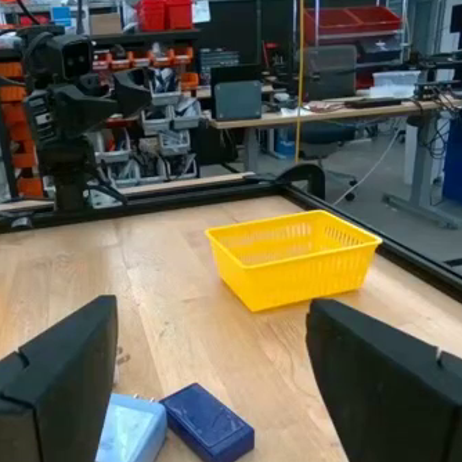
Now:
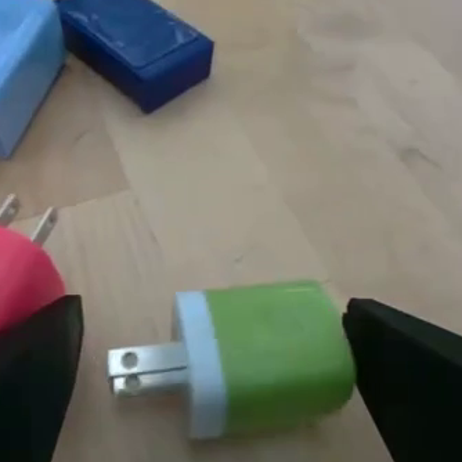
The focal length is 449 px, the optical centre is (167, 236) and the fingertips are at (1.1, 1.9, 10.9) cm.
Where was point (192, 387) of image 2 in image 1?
out of view
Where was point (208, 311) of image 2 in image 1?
out of view
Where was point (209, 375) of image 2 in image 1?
out of view
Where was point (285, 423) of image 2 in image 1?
out of view
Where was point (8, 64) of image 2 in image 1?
[139, 446]
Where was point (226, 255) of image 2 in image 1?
out of view
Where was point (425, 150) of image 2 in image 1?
out of view
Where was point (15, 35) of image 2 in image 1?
[144, 427]
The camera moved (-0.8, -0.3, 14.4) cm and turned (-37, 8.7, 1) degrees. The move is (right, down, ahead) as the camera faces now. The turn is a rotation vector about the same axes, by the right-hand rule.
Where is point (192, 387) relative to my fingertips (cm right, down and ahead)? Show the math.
Same point in image 1: out of view, so can't triangulate
Depth by eye ≈ 9.3 cm
Right of the camera = (x - centre x) * depth / focal length = (192 - 167) * 9.3 / 449 = 0.5 cm
Down from the camera = (y - centre y) * depth / focal length = (387 - 236) * 9.3 / 449 = 3.1 cm
From the fingertips = (right, down, depth) - fingertips = (0.5, 3.1, 9.3) - (1.1, 1.9, 10.9) = (-0.6, 1.2, -1.6) cm
Is that point where the fingertips would close? yes
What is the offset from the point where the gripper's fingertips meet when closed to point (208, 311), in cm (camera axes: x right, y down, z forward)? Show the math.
Same point in image 1: out of view, so can't triangulate
Depth by eye ≈ 10.1 cm
Right of the camera = (x - centre x) * depth / focal length = (208 - 167) * 10.1 / 449 = 0.9 cm
Down from the camera = (y - centre y) * depth / focal length = (311 - 236) * 10.1 / 449 = 1.7 cm
From the fingertips = (right, down, depth) - fingertips = (0.9, 1.7, 10.1) - (1.1, 1.9, 10.9) = (-0.2, -0.2, -0.8) cm
Is that point where the fingertips would close? yes
